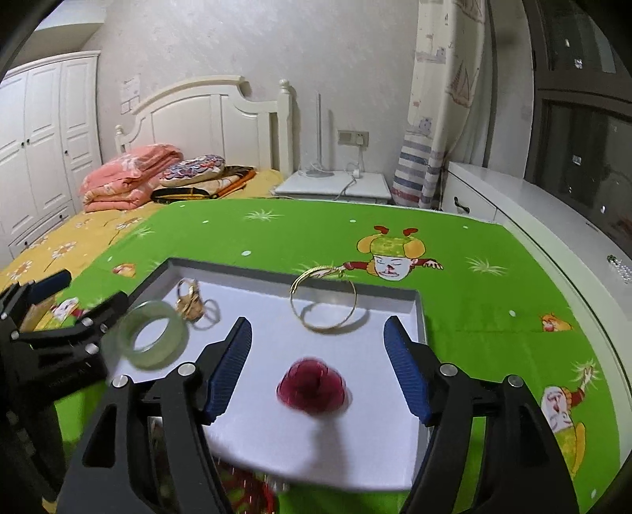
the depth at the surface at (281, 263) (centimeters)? About 31.0 centimeters.
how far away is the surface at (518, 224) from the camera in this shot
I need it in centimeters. About 36.9 centimeters.
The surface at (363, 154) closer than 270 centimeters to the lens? Yes.
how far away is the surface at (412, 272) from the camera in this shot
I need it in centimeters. About 29.1 centimeters.
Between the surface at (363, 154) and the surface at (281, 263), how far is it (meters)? About 1.201 meters.
